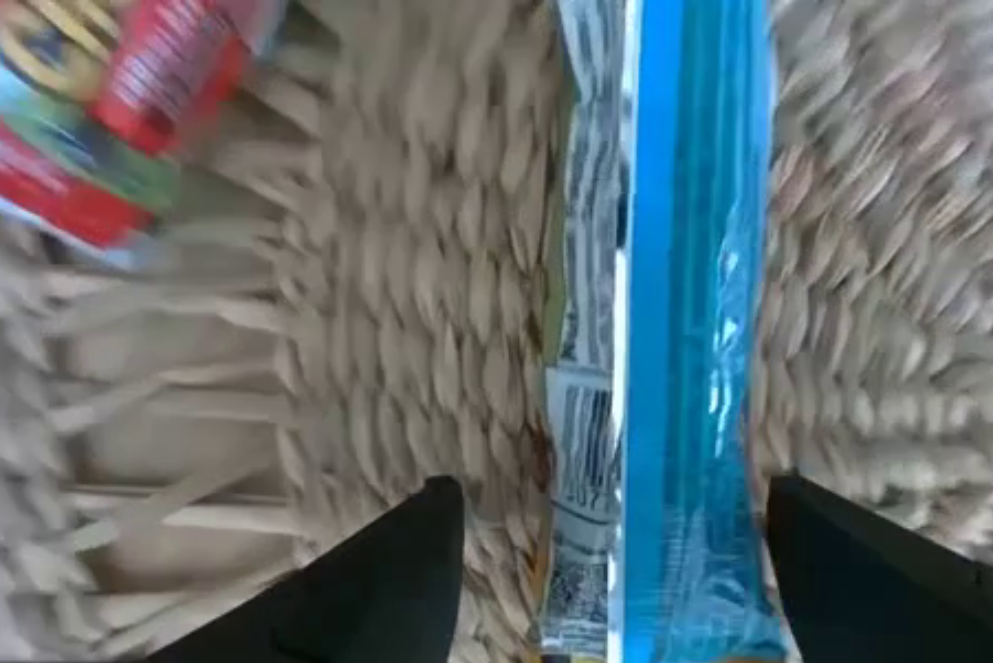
**Question:** Work out how far the gripper fingertips are from the red-wrapped bar seen at column 84, row 111.
[1] 6.0 cm
[2] 8.8 cm
[3] 13.1 cm
**Answer:** 2

**Question:** Before grasping, in my camera's picture, do I need to go up or down to point straight at the blue bar seen at column 690, row 331?
[1] up
[2] down
**Answer:** 1

